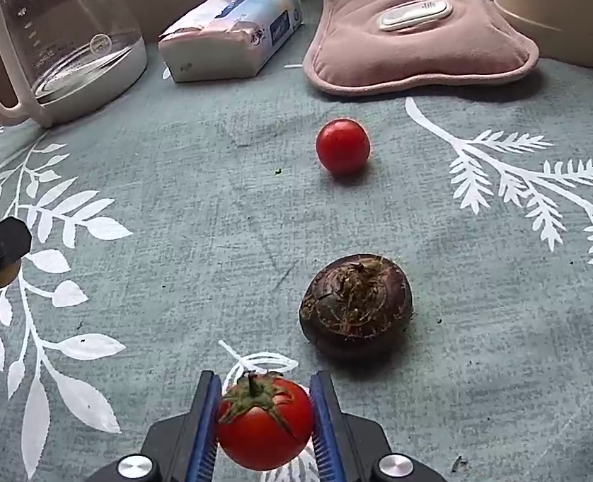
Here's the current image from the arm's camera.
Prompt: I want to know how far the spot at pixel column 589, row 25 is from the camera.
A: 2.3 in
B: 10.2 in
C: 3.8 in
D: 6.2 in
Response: B

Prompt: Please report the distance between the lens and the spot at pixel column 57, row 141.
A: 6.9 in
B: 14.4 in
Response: B

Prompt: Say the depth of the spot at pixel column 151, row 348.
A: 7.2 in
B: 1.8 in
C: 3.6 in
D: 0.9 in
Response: A

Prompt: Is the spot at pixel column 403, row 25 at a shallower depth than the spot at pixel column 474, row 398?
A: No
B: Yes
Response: A

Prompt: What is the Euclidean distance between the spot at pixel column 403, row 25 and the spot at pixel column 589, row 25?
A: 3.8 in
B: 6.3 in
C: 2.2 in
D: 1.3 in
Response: B

